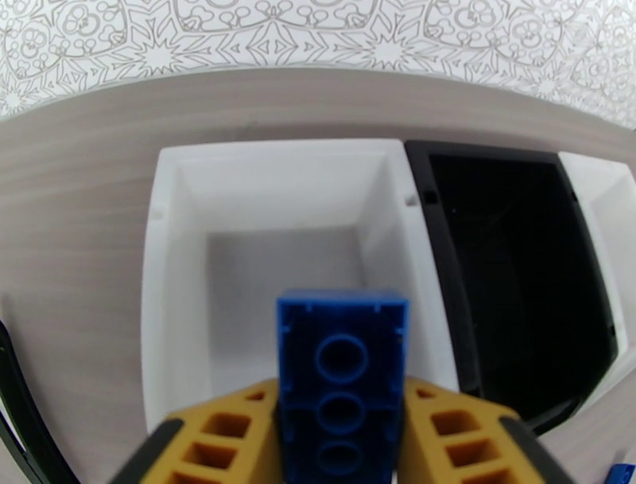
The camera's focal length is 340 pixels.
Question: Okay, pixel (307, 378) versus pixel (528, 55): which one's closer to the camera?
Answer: pixel (307, 378)

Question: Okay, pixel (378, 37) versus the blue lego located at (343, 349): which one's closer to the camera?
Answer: blue lego located at (343, 349)

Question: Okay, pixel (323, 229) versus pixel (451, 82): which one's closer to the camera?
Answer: pixel (323, 229)

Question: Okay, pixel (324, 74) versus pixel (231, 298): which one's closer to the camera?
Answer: pixel (231, 298)

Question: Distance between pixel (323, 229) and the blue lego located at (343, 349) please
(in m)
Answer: 0.142

